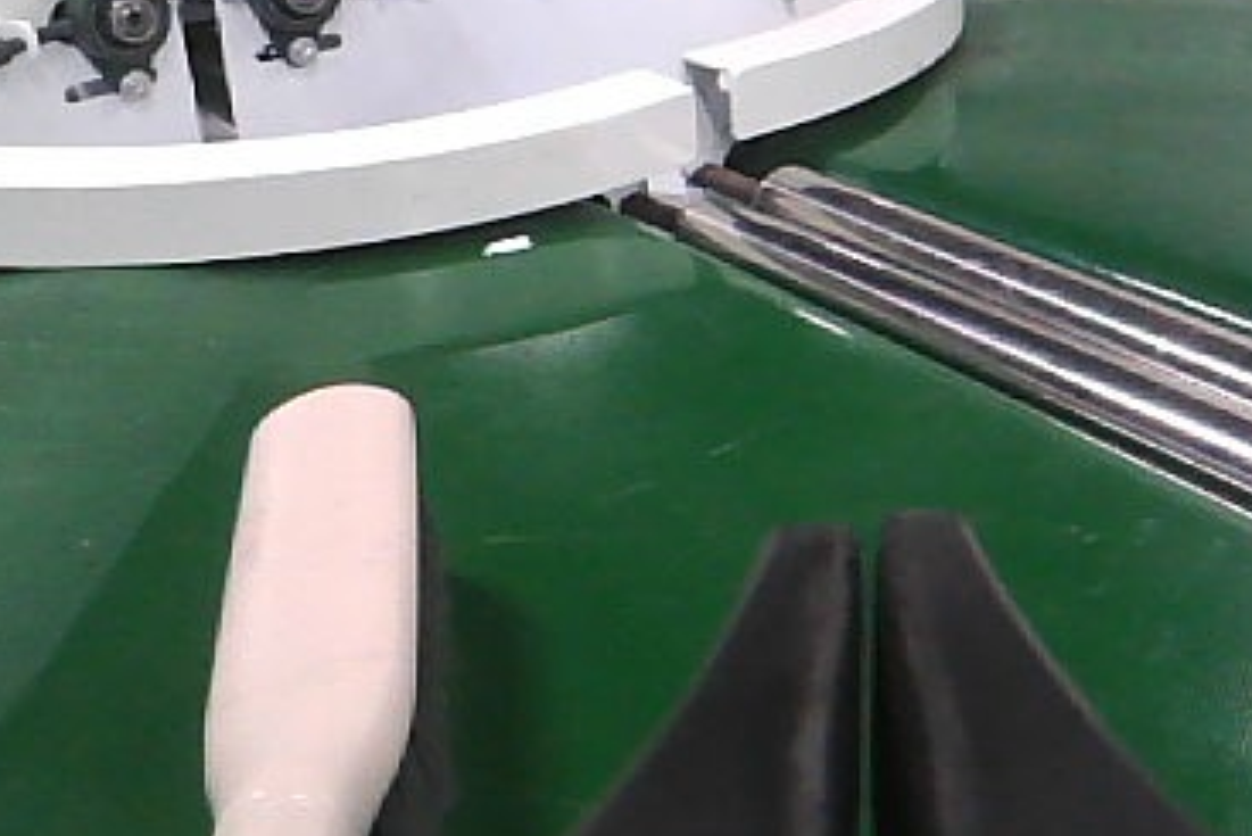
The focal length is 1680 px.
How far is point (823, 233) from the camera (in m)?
0.65
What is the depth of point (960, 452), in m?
0.49
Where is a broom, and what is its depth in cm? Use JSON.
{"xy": [312, 656], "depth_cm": 31.2}
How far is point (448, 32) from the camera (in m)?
1.15
